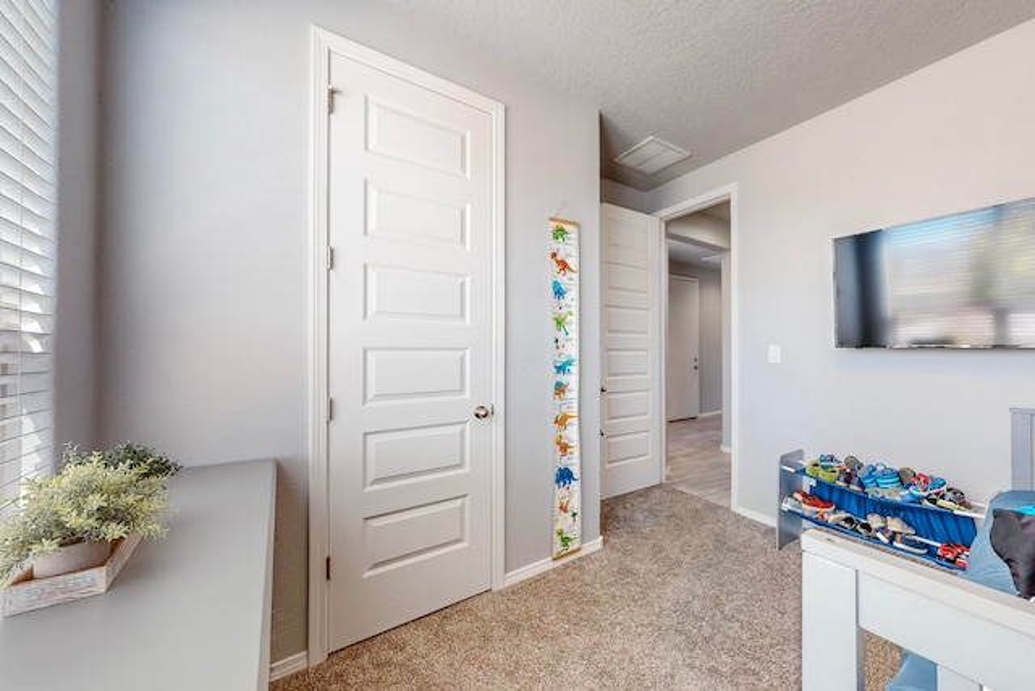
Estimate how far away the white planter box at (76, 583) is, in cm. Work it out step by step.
Edge pixels: (0, 614), (143, 537)
Real span ≈ 26.5 cm
Span in the image = √((143 − 0)² + (614 − 537)²) = 162 px
Focal length ≈ 380 px
Distance from the camera = focal length × real span / span in the image = 380 × 26.5 / 162 = 62.2 cm
